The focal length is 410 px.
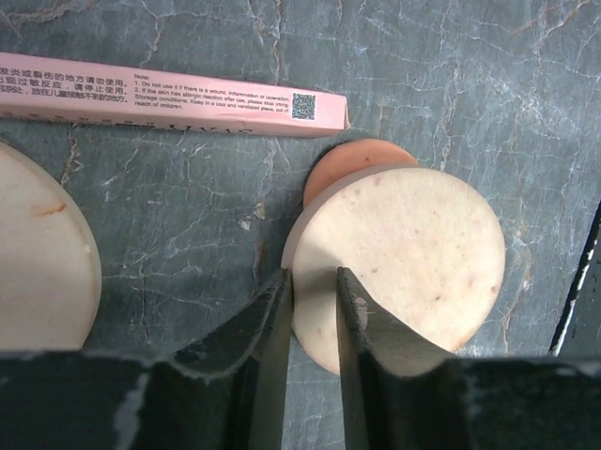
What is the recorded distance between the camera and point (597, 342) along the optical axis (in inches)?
10.42

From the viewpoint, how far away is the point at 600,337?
26.5cm

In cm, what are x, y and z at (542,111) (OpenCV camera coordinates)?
(13.0, -6.1, 21.2)

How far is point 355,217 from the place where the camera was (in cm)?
14.3

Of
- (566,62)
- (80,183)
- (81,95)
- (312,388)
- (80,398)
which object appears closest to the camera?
(80,398)

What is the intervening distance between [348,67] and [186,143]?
0.235ft

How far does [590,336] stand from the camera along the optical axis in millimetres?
261

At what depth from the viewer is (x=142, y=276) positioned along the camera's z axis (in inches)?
5.57

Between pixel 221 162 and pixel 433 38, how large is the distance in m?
0.110

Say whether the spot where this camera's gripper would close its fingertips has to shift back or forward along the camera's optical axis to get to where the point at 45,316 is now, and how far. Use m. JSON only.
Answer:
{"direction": "back", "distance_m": 0.030}

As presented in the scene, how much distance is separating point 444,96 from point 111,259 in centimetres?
15.4

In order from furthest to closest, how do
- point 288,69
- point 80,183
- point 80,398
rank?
1. point 288,69
2. point 80,183
3. point 80,398

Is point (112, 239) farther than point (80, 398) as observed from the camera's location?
Yes

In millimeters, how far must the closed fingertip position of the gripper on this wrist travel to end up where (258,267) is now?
23

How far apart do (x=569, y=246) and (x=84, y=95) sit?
26.0cm

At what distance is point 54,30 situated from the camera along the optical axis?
0.400ft

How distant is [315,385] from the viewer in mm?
177

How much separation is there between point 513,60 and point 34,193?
0.695 feet

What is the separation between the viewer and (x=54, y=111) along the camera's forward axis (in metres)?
0.110

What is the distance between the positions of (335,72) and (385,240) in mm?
69

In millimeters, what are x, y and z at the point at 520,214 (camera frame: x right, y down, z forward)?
(120, -6, 216)

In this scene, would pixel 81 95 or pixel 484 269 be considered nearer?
pixel 81 95

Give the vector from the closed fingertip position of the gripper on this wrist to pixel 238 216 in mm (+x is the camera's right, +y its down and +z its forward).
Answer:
(-27, -22, 3)

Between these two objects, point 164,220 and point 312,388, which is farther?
point 312,388

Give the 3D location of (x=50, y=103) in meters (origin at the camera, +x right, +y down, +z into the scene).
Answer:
(-0.064, -0.031, 0.107)

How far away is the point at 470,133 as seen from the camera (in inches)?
7.62

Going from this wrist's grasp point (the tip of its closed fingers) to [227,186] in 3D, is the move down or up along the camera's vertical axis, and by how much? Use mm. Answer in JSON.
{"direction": "up", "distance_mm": 33}
